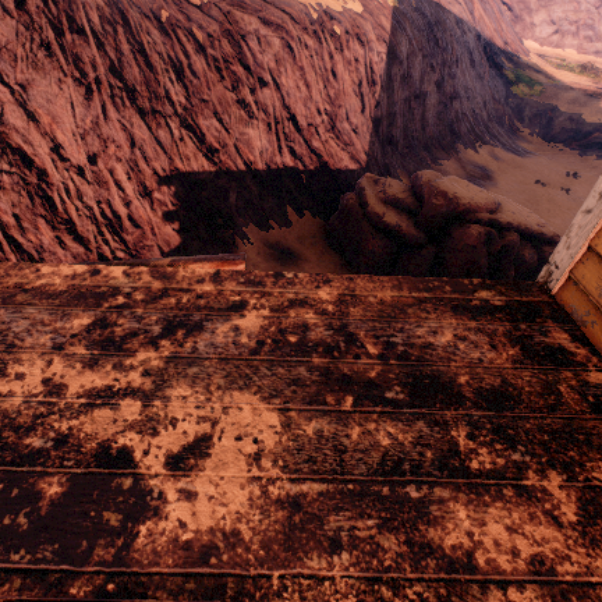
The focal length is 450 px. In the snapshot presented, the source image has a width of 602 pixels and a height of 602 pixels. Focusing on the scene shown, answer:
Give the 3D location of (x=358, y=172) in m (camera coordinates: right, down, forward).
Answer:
(1.61, -3.68, 12.35)

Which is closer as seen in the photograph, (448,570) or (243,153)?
(448,570)

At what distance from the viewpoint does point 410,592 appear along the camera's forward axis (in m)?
1.64

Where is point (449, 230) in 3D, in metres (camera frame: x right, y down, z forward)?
(3.18, -1.57, 9.73)

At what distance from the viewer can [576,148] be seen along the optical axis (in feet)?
66.3

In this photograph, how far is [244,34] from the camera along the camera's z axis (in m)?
9.91

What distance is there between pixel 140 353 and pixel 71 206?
6.50 meters

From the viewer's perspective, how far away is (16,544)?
1.61 metres

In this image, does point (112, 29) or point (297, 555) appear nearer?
point (297, 555)

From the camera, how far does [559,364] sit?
248 cm

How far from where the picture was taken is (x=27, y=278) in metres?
2.64

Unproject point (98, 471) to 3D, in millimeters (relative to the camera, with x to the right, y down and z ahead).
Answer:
(-810, 666, 1819)

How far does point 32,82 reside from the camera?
689 centimetres

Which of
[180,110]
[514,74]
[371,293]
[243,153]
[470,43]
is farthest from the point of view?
[514,74]

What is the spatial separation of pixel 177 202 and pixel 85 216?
187 cm

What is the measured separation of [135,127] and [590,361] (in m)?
8.29

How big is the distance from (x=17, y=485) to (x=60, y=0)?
8.40 meters

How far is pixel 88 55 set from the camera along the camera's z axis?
741 cm

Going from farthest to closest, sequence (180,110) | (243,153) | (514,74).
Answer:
(514,74), (243,153), (180,110)

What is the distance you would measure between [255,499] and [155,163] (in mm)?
8117

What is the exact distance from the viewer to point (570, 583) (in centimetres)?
171

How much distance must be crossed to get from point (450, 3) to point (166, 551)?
2301cm

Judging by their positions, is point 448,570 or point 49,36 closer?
point 448,570
